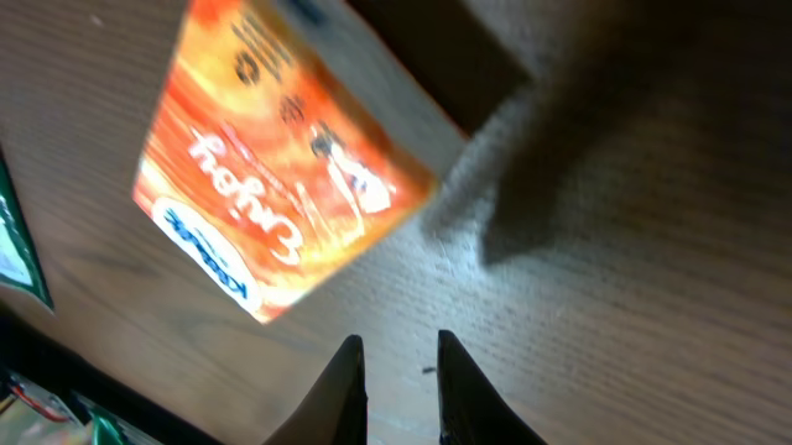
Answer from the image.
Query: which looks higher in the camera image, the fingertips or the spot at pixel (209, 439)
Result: the fingertips
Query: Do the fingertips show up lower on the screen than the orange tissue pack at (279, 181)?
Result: yes
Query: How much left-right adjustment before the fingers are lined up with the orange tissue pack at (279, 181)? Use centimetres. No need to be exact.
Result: left by 2 centimetres
